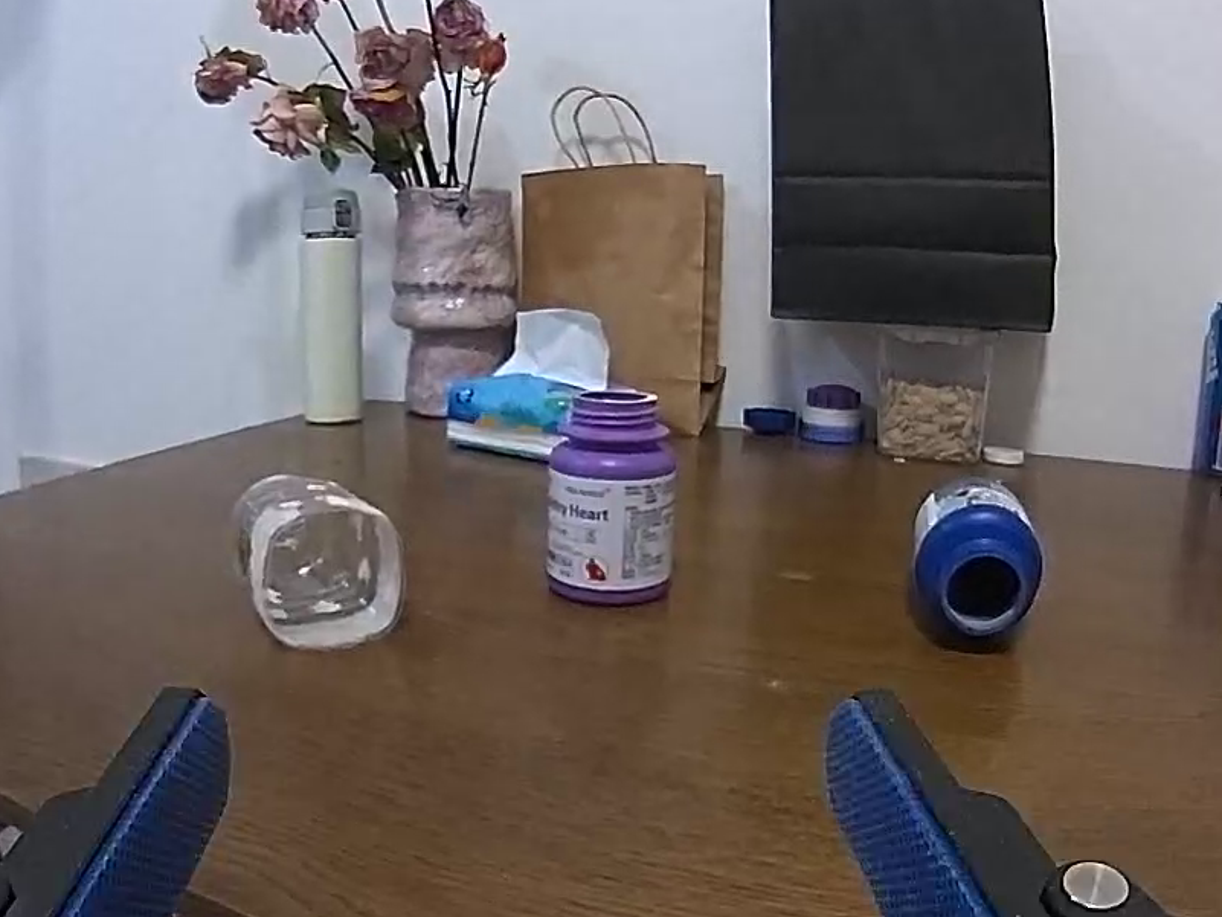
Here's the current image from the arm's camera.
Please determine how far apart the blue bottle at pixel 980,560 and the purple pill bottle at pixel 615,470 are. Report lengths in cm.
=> 17.7
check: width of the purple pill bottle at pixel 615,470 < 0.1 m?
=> yep
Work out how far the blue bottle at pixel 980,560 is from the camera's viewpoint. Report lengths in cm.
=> 39.1
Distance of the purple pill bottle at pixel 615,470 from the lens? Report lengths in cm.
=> 44.1
